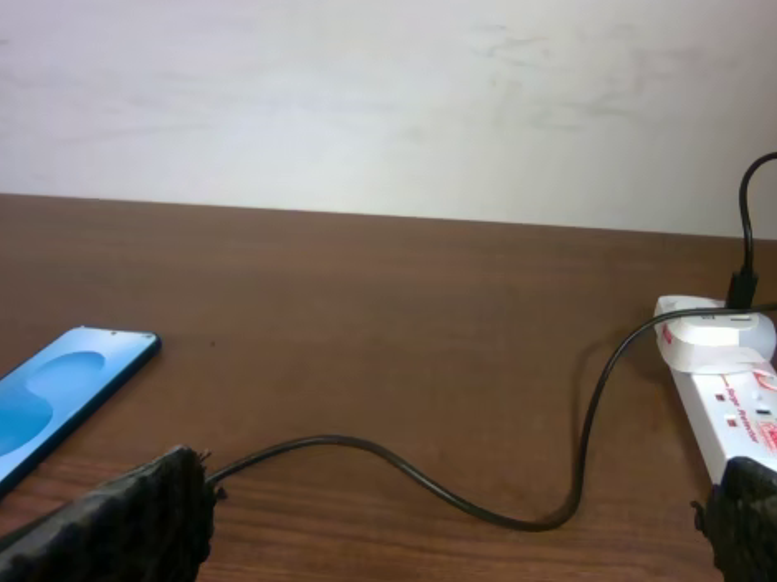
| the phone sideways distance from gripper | Left by 27 centimeters. |
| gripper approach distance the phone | 17 centimeters. |
